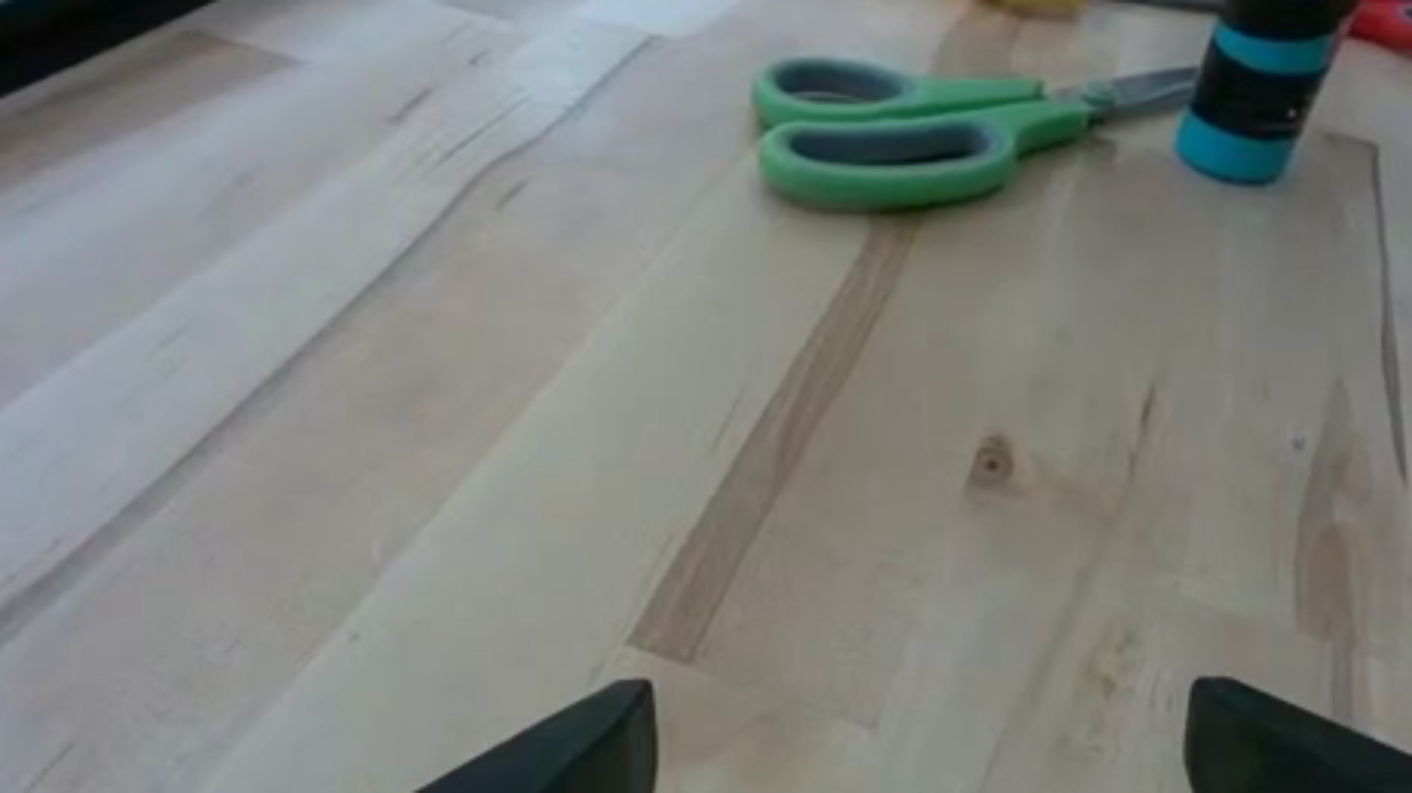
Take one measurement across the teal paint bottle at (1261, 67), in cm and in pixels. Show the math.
Actual size ~ 3.1 cm
Edge pixels: (1211, 46), (1315, 91)
Apparent size = sqrt((1315 - 1211)**2 + (91 - 46)**2) = 113 px
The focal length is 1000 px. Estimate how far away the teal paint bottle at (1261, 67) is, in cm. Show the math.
Distance = focal length * actual size / apparent size = 1000 * 3.1 / 113 = 27.4 cm
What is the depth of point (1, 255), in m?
0.219
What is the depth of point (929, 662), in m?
0.168
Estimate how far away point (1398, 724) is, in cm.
16.8
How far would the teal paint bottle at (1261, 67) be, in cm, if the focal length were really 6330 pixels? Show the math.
Distance = focal length * actual size / apparent size = 6330 * 3.1 / 113 = 173.7 cm
